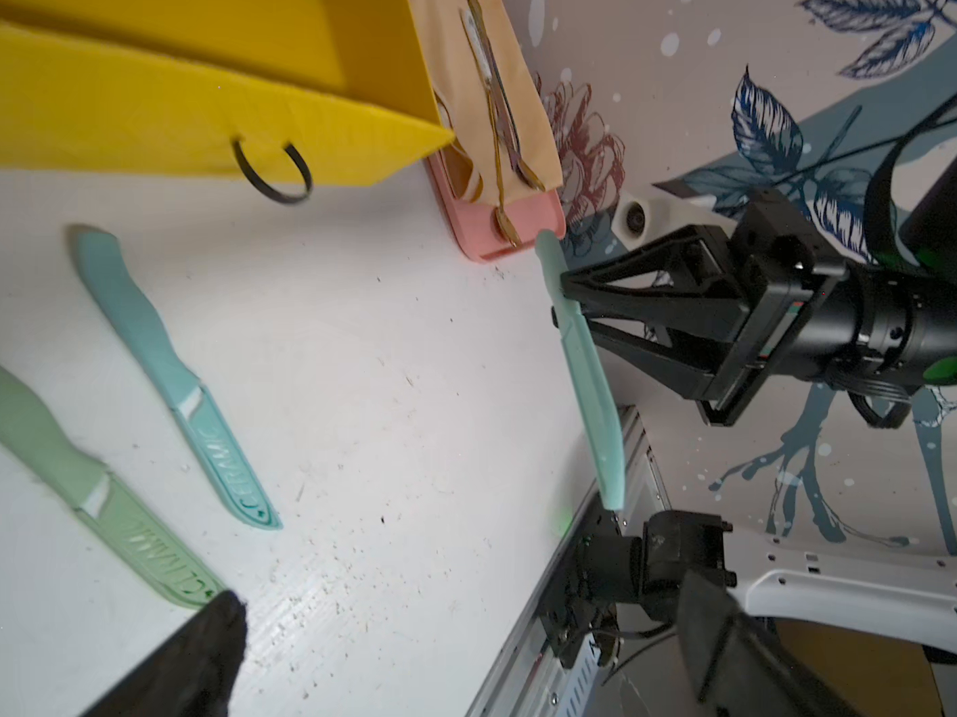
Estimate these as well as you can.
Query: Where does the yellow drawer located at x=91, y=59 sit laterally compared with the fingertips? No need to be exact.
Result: 95 millimetres left or so.
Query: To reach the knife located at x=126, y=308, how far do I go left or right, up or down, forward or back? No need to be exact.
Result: That's 167 millimetres left, 3 millimetres up and 147 millimetres forward.
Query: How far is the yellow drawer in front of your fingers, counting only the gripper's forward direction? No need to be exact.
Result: Something like 72 millimetres.
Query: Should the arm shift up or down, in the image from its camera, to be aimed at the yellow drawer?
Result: Up, in its own frame.
